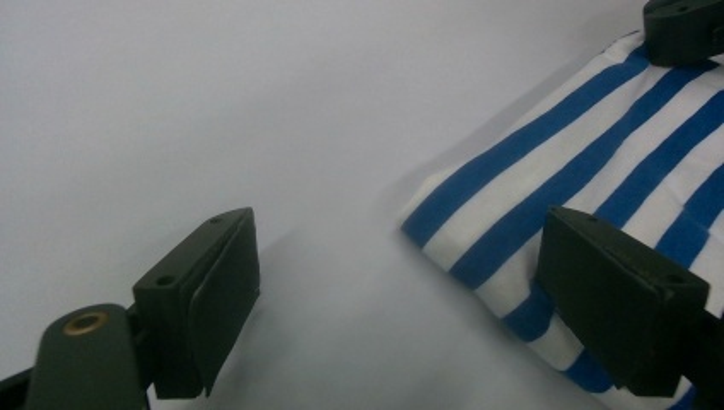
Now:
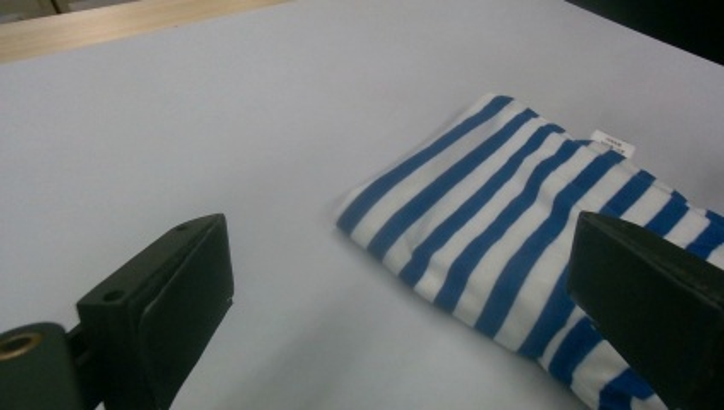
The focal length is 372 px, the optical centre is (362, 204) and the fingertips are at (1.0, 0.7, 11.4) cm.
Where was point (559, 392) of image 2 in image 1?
out of view
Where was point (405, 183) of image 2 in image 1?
[515, 171]
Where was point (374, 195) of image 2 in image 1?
[464, 189]
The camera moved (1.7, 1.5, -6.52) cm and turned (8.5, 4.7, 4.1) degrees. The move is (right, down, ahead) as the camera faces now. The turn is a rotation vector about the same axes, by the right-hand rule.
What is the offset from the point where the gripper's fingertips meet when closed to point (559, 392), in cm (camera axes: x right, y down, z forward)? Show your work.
In image 1: out of view, so can't triangulate
Depth by eye ≈ 14.4 cm
Right of the camera = (x − centre x) × depth ÷ focal length = (559 − 362) × 14.4 ÷ 372 = 7.6 cm
Down from the camera = (y − centre y) × depth ÷ focal length = (392 − 204) × 14.4 ÷ 372 = 7.3 cm
Offset = (right, down, depth) − fingertips = (7.6, 7.3, 14.4) − (1.0, 0.7, 11.4) = (6.6, 6.6, 3.0) cm
Between the fingers? no
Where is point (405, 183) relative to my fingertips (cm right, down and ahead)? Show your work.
In image 1: (515, 171)
Lens distortion: small
Without the rotation = (515, 171) rotated by (-8.5, -4.7, -4.1) degrees = (479, 217)
Parallax in x = 479 − 405 = 74 px
Pixels from centre = 479 − 362 = 117 px
Depth = (focal length × move right − pixels from centre × move ahead) ÷ parallax = (372 × 1.7 − 117 × (-6.52)) ÷ 74 = (632.4 − (-762.84)) ÷ 74 = 1395.24 ÷ 74 = 18.9 cm
Right of the camera = (x − centre x) × depth ÷ focal length = (405 − 362) × 18.9 ÷ 372 = 2.2 cm
Down from the camera = (y − centre y) × depth ÷ focal length = (183 − 204) × 18.9 ÷ 372 = -1.1 cm
Offset = (right, down, depth) − fingertips = (2.2, -1.1, 18.9) − (1.0, 0.7, 11.4) = (1.2, -1.8, 7.5) cm
Between the fingers? no
